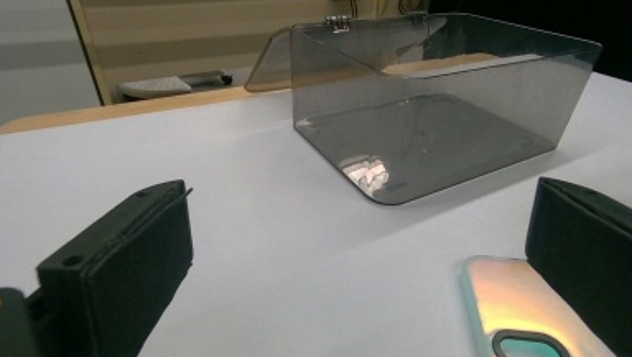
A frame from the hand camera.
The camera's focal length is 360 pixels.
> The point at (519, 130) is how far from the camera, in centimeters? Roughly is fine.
Its depth is about 29cm.
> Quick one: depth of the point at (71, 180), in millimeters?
About 281mm from the camera.
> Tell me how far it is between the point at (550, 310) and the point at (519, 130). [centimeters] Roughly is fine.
15cm
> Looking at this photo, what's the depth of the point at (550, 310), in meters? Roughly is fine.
It's roughly 0.19m from the lens.
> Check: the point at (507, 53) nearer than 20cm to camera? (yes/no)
No
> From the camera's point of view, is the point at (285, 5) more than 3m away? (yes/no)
No
